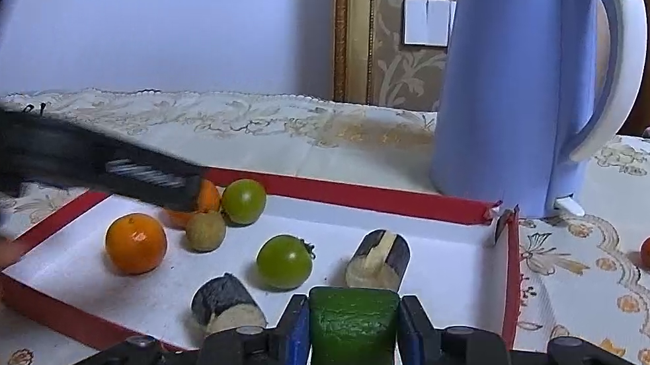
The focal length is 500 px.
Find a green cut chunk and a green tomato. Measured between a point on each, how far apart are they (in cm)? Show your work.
Green cut chunk: at (353, 322), depth ≈ 12.7 cm
Green tomato: at (284, 260), depth ≈ 29.9 cm
Difference across the image ≈ 4.3 cm
Depth difference = 29.9 - 12.7 = 17.2 cm
Total distance = √(difference across the image² + depth difference²) = √(4.3² + 17.2²) = 17.7 cm
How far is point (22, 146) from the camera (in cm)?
13.2
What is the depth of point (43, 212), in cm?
38.5
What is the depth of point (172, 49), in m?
0.992
